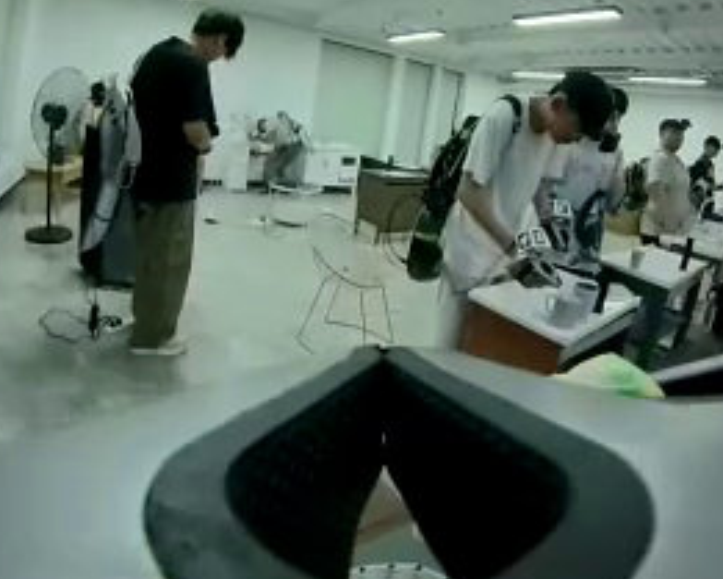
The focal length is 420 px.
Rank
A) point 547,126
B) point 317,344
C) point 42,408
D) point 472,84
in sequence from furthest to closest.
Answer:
point 472,84
point 317,344
point 42,408
point 547,126

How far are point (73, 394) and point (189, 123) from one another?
1.34 metres

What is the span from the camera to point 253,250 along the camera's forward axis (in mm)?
3995

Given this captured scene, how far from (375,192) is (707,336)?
3513mm

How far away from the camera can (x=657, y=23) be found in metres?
3.34

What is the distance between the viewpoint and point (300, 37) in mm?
5065

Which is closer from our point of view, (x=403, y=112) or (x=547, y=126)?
(x=547, y=126)

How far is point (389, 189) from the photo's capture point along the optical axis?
15.267 ft

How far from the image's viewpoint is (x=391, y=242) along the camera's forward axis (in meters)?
4.84

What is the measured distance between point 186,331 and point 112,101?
1.42 metres

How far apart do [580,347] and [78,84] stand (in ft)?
13.59

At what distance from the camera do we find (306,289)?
10.994ft

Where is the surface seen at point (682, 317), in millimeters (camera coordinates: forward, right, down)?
(2293, 1952, 297)

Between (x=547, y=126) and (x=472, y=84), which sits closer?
(x=547, y=126)

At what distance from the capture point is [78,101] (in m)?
3.11

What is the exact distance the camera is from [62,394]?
5.828 feet

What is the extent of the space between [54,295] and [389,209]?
3376mm

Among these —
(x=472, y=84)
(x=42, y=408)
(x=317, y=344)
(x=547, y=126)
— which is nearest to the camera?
(x=547, y=126)

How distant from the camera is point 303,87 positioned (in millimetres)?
5364

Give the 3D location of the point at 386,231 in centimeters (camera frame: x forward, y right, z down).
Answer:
(480.9, 28.4, -65.1)

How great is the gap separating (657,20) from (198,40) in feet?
15.54

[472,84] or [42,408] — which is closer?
[42,408]

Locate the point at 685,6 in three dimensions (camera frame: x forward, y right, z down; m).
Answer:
(2.972, 3.459, -2.665)
